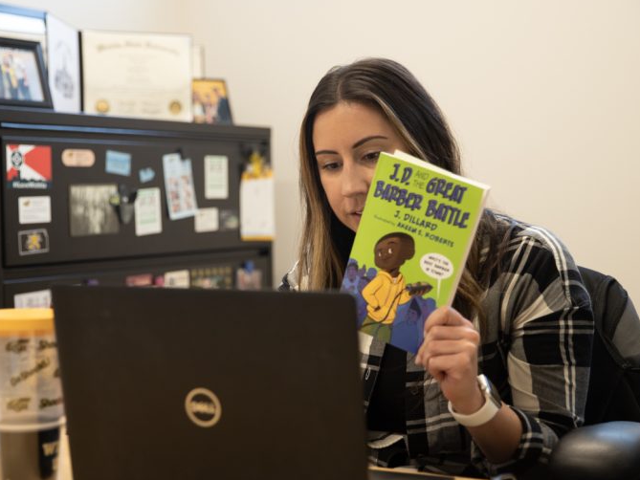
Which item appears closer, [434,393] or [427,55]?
[434,393]

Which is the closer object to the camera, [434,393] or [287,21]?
[434,393]

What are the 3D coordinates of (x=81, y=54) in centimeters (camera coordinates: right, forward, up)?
(-78, 296, 60)

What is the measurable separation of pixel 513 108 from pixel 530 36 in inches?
9.8

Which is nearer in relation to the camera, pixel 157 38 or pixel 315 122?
pixel 315 122

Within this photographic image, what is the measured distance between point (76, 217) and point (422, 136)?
1.30 meters

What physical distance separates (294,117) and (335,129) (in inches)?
81.2

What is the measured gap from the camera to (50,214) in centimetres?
247

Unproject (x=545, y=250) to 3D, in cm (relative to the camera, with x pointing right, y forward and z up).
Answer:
(37, 150, -2)

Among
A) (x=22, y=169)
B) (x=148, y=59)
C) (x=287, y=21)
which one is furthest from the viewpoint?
(x=287, y=21)

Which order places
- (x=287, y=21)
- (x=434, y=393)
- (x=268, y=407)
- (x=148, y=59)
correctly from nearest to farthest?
(x=268, y=407) → (x=434, y=393) → (x=148, y=59) → (x=287, y=21)

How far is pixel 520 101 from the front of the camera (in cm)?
321

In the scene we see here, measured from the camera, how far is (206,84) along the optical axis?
3.38 metres

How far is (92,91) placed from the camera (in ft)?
9.72

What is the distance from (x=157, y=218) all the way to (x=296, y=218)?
97 centimetres

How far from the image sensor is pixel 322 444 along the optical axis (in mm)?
880

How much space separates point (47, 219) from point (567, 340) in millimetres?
1541

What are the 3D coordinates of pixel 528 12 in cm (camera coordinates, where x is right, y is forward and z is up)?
(72, 317, 78)

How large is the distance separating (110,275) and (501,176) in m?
1.43

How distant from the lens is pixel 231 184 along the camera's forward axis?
314cm

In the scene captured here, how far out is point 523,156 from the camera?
10.5 feet

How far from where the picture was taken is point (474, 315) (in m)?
1.48

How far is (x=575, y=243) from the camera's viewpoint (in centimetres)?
314
